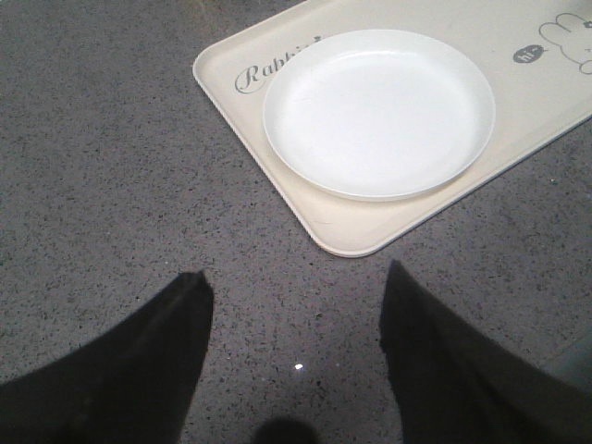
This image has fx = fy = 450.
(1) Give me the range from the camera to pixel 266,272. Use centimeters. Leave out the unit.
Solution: 32.0
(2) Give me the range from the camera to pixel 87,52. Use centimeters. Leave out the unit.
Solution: 47.9
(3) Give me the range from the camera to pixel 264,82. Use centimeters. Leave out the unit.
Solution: 42.1
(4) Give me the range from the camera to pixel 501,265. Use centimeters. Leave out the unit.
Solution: 30.2
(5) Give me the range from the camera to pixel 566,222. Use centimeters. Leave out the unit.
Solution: 31.4
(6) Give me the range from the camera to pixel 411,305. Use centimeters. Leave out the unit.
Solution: 10.2
